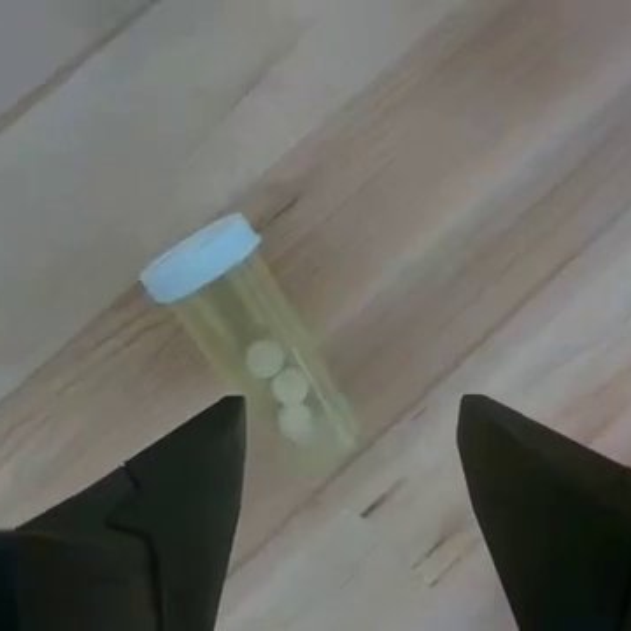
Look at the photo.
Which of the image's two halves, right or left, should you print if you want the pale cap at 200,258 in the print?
left
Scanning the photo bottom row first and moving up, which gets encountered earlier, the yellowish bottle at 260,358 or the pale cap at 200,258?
the yellowish bottle
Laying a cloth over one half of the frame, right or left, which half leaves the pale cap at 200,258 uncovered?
right
